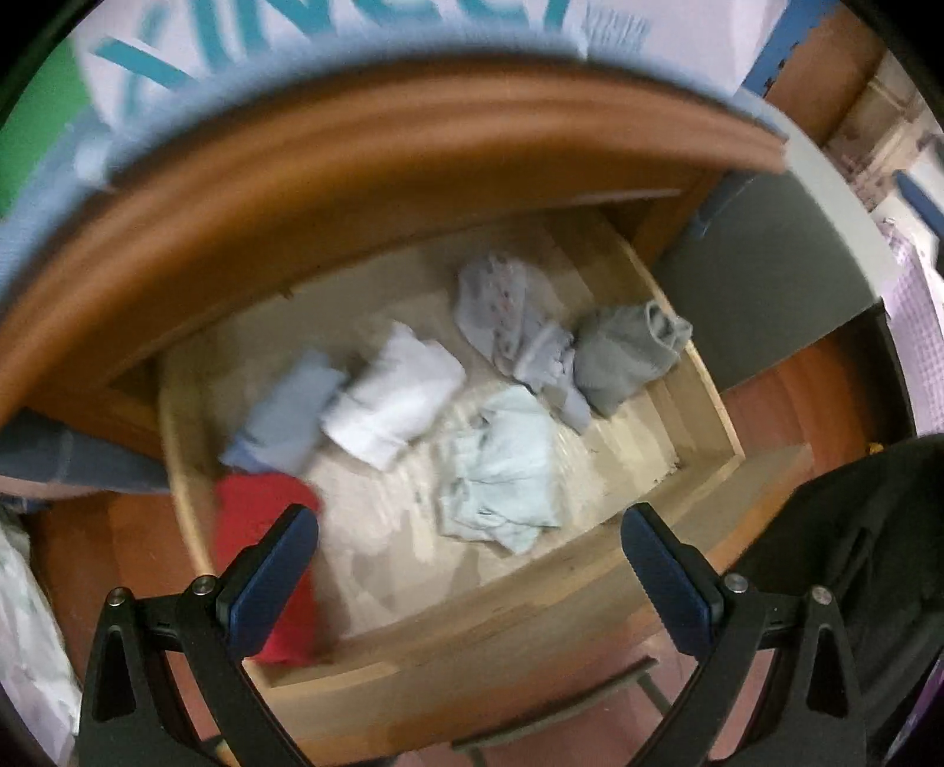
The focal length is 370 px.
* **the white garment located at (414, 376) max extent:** 8.9 cm.
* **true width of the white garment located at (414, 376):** 5.4 cm.
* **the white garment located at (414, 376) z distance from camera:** 22.3 cm.
